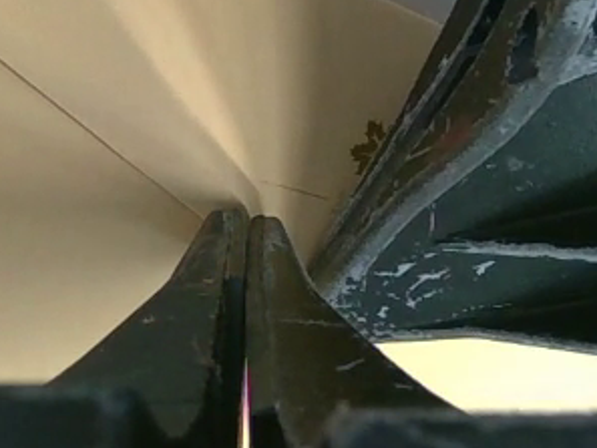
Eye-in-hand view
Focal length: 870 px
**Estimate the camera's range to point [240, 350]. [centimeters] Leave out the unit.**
9.9

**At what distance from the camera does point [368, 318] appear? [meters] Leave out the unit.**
0.153

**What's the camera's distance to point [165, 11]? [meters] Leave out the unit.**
0.131

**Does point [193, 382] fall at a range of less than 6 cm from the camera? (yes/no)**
No.

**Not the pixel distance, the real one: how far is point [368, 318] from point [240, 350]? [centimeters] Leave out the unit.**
5.7

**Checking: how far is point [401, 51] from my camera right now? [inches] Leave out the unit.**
6.1

